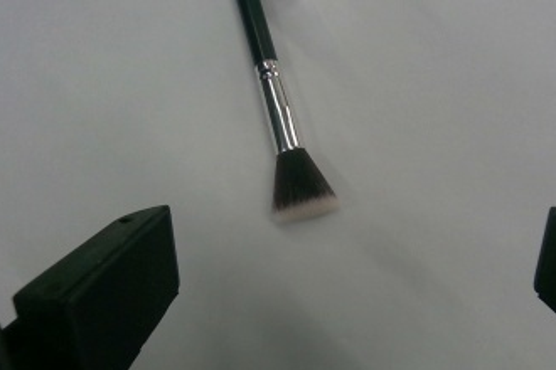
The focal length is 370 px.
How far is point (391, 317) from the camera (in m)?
0.17
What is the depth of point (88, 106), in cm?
18.5
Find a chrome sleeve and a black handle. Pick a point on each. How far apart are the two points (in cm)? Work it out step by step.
Chrome sleeve: pixel (287, 138), depth ≈ 17.9 cm
Black handle: pixel (253, 27), depth ≈ 18.3 cm
Difference across the image ≈ 5.9 cm
Depth difference = 18.3 - 17.9 = 0.4 cm
Straight-line distance = sqrt(difference across the image^2 + depth difference^2) = sqrt(5.9^2 + 0.4^2) = 5.9 cm
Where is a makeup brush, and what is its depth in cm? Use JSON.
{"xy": [304, 195], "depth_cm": 16.9}
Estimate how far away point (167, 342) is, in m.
0.17
